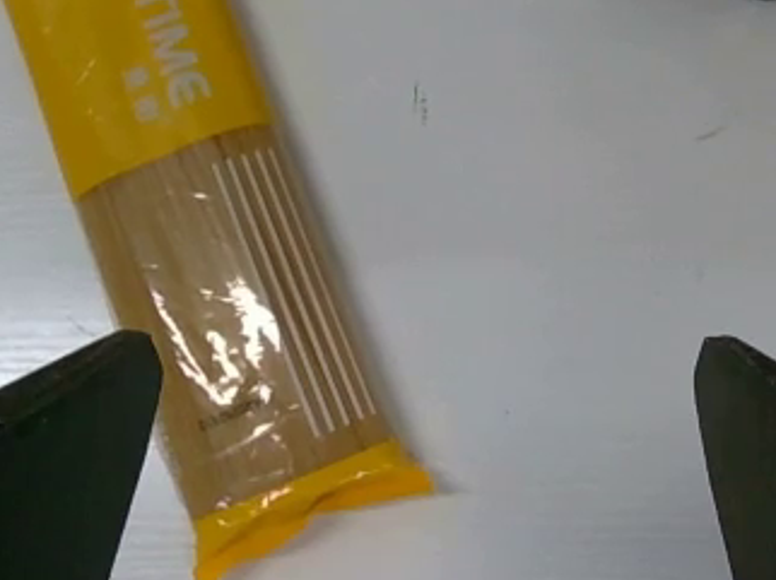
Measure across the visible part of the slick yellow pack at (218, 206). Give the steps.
Physical span ≈ 8.2 cm
Opposite edges: (92, 256), (296, 176)
Span in pixels = √((296 − 92)² + (256 − 176)²) = 219 px
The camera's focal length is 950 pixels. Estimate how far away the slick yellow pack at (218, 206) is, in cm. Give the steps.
Depth = focal length × physical span ÷ span in pixels = 950 × 8.2 ÷ 219 = 35.6 cm
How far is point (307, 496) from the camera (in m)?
0.331
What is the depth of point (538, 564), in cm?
35.5
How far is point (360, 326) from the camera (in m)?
0.370
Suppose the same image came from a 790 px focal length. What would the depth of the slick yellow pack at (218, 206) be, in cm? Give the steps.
Depth = focal length × physical span ÷ span in pixels = 790 × 8.2 ÷ 219 = 29.6 cm
